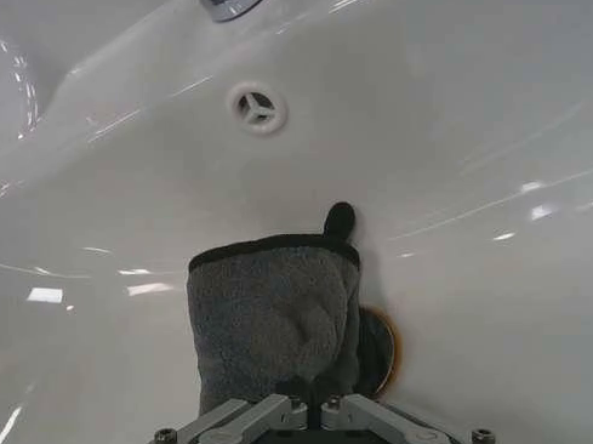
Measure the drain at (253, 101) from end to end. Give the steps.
Actual span ≈ 2.7 cm
Endpoints: (240, 84), (275, 130)
Apparent span = √((275 - 240)² + (130 - 84)²) = 58 px
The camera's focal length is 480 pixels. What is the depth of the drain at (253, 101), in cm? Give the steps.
Depth = focal length × actual span / apparent span = 480 × 2.7 / 58 = 22.3 cm
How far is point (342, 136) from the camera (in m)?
0.226
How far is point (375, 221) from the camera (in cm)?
25.7
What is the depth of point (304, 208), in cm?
26.4
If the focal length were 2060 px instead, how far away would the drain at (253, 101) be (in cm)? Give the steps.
Depth = focal length × actual span / apparent span = 2060 × 2.7 / 58 = 95.9 cm
